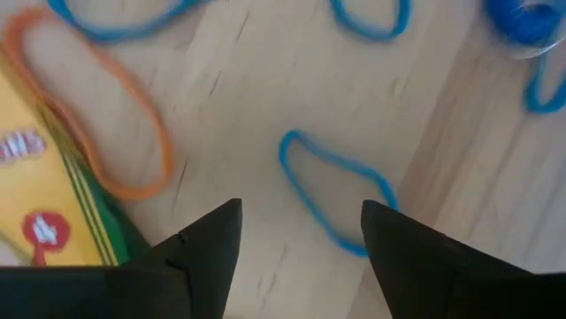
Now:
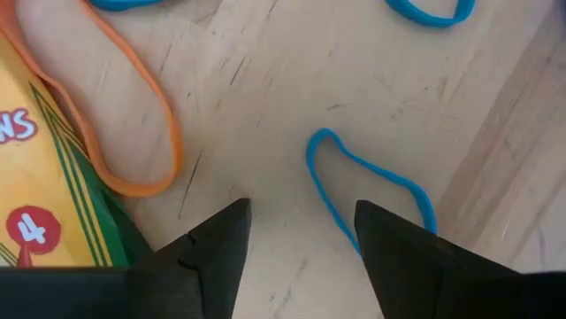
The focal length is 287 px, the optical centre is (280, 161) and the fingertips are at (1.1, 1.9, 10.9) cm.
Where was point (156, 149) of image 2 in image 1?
[149, 156]
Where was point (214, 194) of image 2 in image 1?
[202, 194]
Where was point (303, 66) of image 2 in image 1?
[271, 77]
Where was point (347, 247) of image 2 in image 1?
[323, 234]
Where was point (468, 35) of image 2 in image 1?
[407, 44]
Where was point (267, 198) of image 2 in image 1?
[249, 196]
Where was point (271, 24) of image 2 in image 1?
[240, 45]
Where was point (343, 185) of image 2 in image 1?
[313, 178]
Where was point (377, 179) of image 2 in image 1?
[343, 171]
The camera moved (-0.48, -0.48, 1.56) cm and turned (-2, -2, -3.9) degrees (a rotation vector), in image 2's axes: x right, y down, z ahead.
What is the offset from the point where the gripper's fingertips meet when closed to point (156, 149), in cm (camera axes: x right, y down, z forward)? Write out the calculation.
Match in image 1: (149, 156)
Lens distortion: small
Without the rotation = (149, 156) rotated by (2, 2, 3.9) degrees = (162, 138)
Shift in y = 138 - 149 = -11 px
Pixels from centre = 138 - 161 = -23 px
Depth = (focal length · move down - pixels from centre · move ahead) / shift = (287 · (-0.48) - (-23) · 1.56) / (-11) = (-137.76 - (-35.88)) / (-11) = -101.88 / (-11) = 9.3 cm
Right of the camera = (x - centre x) · depth / focal length = (156 - 280) · 9.3 / 287 = -4.0 cm
Down from the camera = (y - centre y) · depth / focal length = (149 - 161) · 9.3 / 287 = -0.4 cm
Offset = (right, down, depth) - fingertips = (-4.0, -0.4, 9.3) - (1.1, 1.9, 10.9) = (-5.1, -2.3, -1.6) cm
Is that point where the fingertips would close? no
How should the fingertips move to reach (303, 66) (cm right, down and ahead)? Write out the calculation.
Match in image 1: (271, 77)
Lens distortion: small
Without the rotation = (271, 77) rotated by (2, 2, 3.9) degrees = (287, 66)
Shift in x = 287 - 303 = -16 px
Pixels from centre = 287 - 280 = 7 px
Depth = (focal length · move right - pixels from centre · move ahead) / shift = (287 · (-0.48) - 7 · 1.56) / (-16) = (-137.76 - 10.92) / (-16) = -148.68 / (-16) = 9.3 cm
Right of the camera = (x - centre x) · depth / focal length = (303 - 280) · 9.3 / 287 = 0.7 cm
Down from the camera = (y - centre y) · depth / focal length = (66 - 161) · 9.3 / 287 = -3.1 cm
Offset = (right, down, depth) - fingertips = (0.7, -3.1, 9.3) - (1.1, 1.9, 10.9) = (-0.4, -5.0, -1.6) cm
Is that point where the fingertips would close? no
